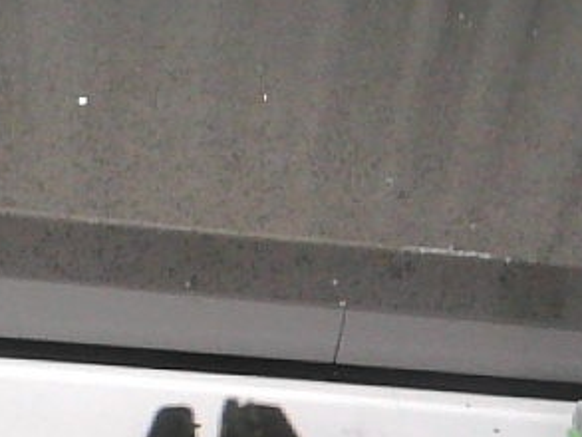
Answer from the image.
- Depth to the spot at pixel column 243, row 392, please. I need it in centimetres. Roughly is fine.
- 53 cm
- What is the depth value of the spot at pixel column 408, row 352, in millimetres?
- 555 mm
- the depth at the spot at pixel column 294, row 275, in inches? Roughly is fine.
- 20 in
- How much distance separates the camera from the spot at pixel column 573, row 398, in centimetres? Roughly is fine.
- 57 cm
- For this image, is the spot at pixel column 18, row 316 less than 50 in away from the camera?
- yes
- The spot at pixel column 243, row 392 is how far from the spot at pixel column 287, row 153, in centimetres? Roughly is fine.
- 15 cm
